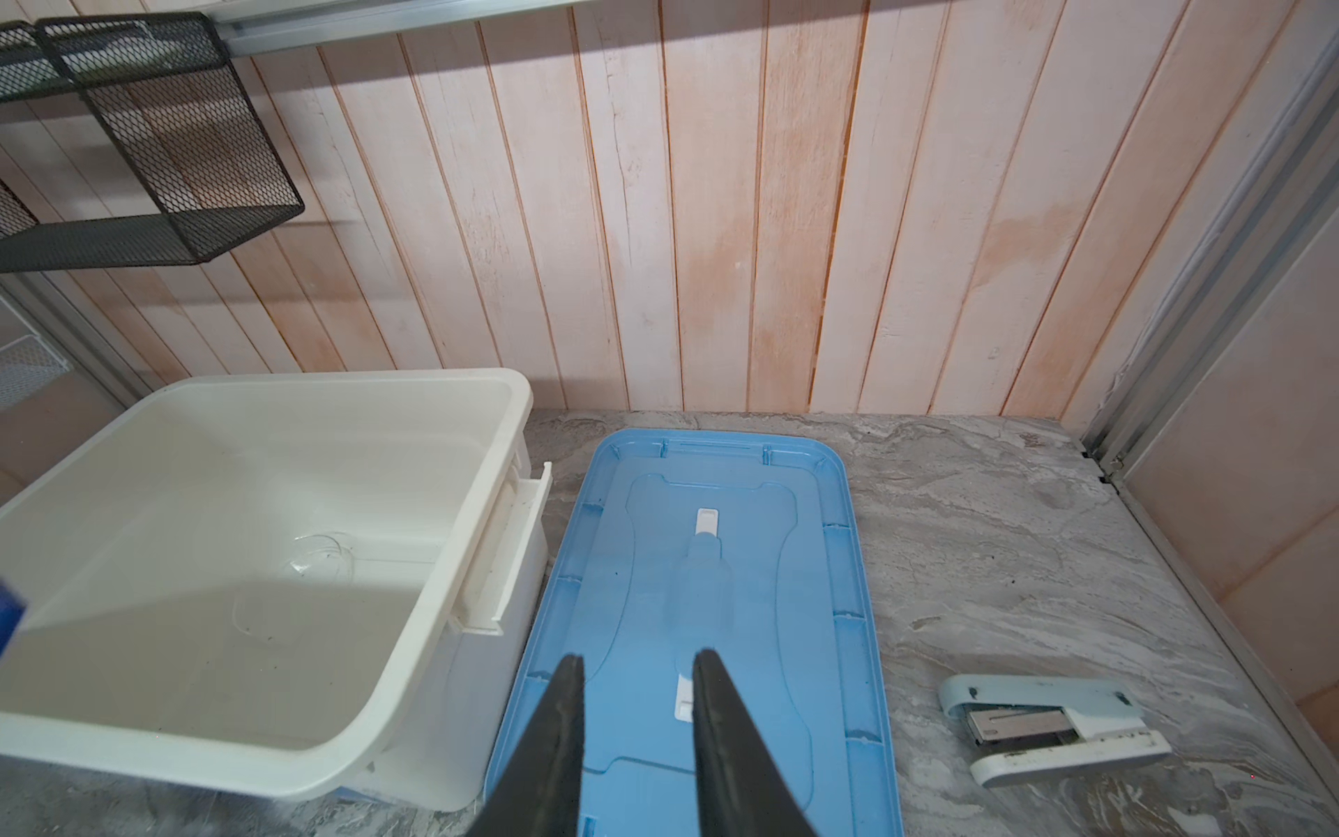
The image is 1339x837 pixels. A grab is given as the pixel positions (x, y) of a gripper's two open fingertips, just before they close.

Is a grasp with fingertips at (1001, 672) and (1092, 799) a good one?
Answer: Yes

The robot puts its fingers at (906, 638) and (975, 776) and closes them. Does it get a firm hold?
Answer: No

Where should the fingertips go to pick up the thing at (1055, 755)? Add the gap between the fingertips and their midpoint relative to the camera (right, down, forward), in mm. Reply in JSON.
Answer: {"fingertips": [[1003, 670], [1080, 807]], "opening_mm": 67, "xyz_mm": [245, 183, 283]}

